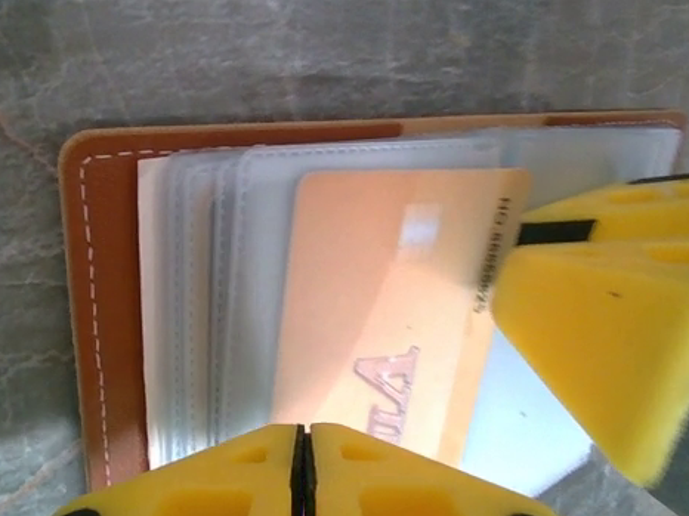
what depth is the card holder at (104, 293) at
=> About 8.7 centimeters from the camera.
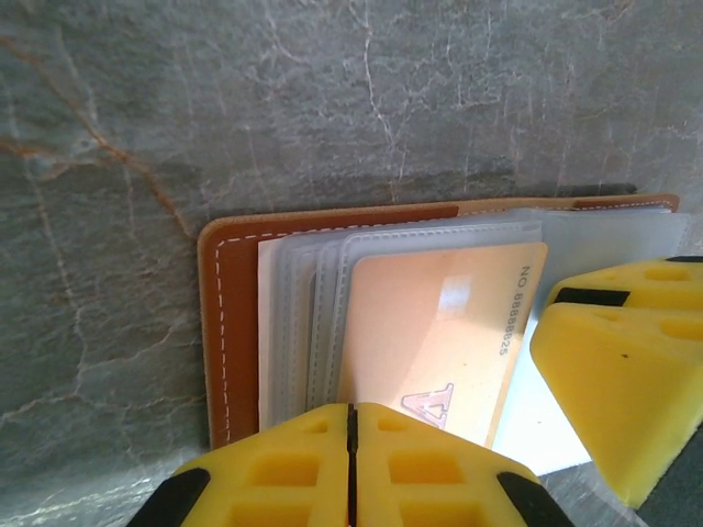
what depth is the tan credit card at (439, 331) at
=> About 10.1 centimeters from the camera.
